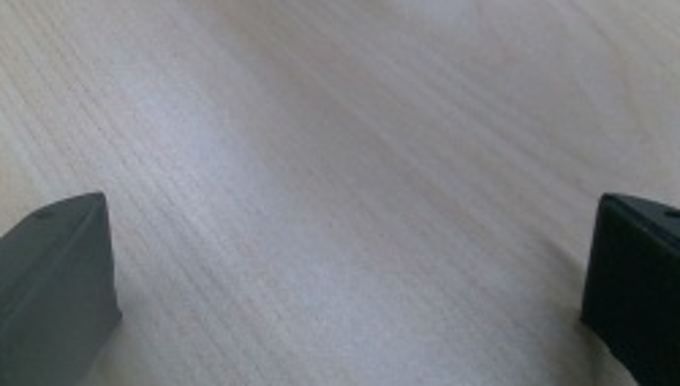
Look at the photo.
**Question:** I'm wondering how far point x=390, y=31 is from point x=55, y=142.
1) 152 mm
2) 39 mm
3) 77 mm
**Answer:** 3

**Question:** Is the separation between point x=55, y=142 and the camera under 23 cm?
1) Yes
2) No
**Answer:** 1

